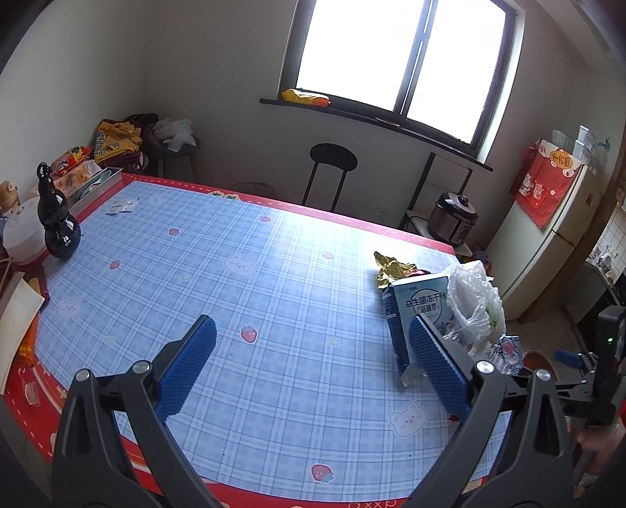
distance the point at (240, 278) and the point at (165, 170)
Use inches. Roughly is fine.
Answer:
48 inches.
Between the point at (503, 318) and the point at (160, 101), what's the distance in inches? Roughly is fine.
Answer:
69 inches.
how far away is the point at (503, 318) from the camera in this shot
Use inches. Roughly is fine.
Answer:
13 inches.
The point at (240, 278) vs the point at (160, 101): is the first one nearer the camera? (Y/N)
Answer:
Y.
